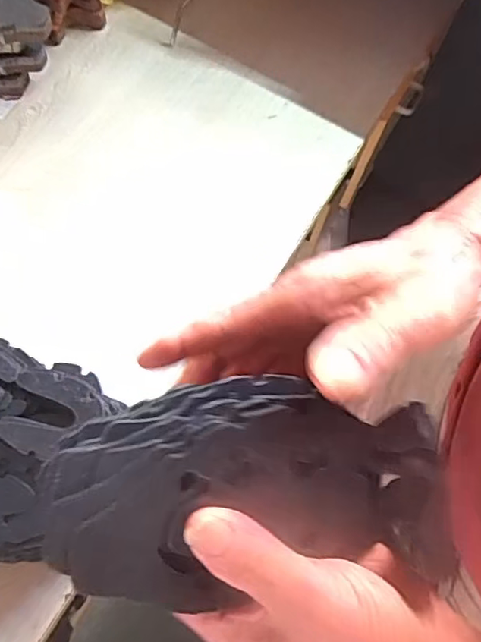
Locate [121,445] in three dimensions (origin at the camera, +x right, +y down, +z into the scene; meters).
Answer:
(-0.043, 0.044, 0.197)

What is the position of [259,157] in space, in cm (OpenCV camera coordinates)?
(2.1, -20.1, 70.2)

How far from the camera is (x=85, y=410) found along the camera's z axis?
429 mm

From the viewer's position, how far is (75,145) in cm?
66.5

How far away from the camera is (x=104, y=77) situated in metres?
0.720

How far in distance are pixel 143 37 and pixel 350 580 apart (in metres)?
0.746

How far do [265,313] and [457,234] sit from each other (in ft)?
0.313

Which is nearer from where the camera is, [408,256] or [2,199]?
[408,256]

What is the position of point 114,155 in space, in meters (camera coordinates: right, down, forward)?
(-0.153, -0.198, 0.675)

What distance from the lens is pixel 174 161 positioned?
0.689m

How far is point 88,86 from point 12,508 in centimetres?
53.0

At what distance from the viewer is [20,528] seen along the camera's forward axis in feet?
1.320

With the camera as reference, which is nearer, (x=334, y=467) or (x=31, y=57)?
(x=334, y=467)

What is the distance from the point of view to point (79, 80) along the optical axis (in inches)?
28.08

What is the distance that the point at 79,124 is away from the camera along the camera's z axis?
677 mm

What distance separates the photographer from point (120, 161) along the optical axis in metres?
0.677

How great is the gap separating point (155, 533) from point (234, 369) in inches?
3.96

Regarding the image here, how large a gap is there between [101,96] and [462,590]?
0.645 meters

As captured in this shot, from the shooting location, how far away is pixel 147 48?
74.8 centimetres

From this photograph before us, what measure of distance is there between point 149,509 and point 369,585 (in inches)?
3.59
